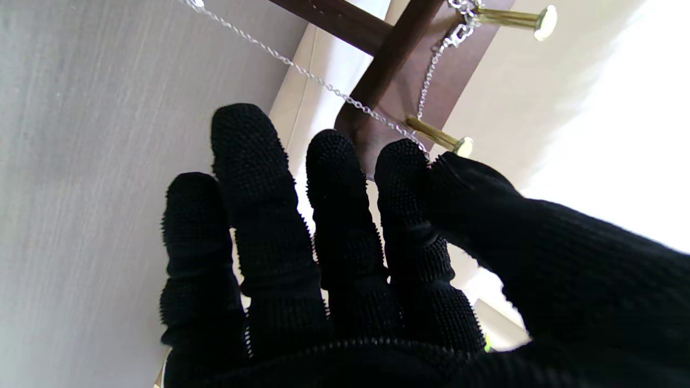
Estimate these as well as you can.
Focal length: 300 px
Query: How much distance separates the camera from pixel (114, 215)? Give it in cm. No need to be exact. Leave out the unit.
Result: 26
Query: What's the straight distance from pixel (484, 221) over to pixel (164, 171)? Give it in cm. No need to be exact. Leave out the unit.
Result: 29
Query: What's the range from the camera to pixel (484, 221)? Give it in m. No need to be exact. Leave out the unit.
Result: 0.07
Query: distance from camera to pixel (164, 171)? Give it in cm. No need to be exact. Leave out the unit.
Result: 28
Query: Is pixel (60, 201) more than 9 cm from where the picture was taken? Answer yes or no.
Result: yes
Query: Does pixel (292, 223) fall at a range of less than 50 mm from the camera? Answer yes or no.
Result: no
